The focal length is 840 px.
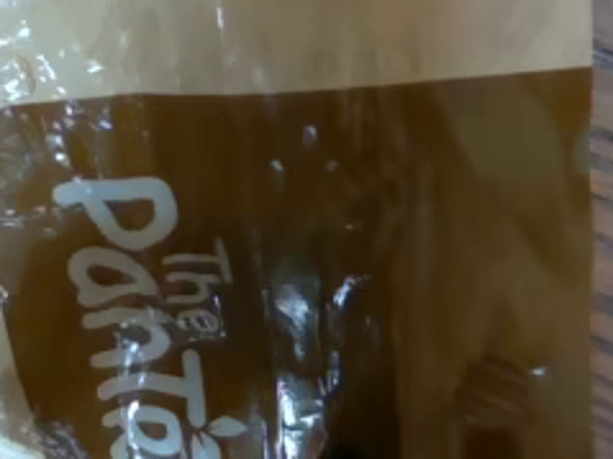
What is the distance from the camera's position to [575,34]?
4.36 inches

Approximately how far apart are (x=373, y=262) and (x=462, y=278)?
0.043 feet

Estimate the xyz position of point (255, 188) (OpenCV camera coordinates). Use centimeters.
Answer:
(-0.7, -0.5, 11.0)

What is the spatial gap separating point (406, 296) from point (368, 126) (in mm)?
23

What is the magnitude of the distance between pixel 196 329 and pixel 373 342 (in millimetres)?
24

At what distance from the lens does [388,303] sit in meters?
0.112

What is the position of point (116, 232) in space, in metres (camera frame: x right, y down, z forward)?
(-0.026, 0.000, 0.111)

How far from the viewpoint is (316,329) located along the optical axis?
0.369 ft

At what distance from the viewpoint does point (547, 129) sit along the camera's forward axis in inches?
4.52

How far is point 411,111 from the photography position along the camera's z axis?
10.9 cm

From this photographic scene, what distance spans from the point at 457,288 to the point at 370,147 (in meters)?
0.023

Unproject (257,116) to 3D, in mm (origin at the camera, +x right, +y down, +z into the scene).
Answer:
(-7, -15, 108)

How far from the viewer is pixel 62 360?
116 mm

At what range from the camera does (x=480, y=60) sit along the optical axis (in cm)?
11.1

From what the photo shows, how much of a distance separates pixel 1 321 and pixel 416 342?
58 millimetres

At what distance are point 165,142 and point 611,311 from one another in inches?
2.62

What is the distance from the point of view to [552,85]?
11.3cm

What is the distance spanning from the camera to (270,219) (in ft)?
0.363
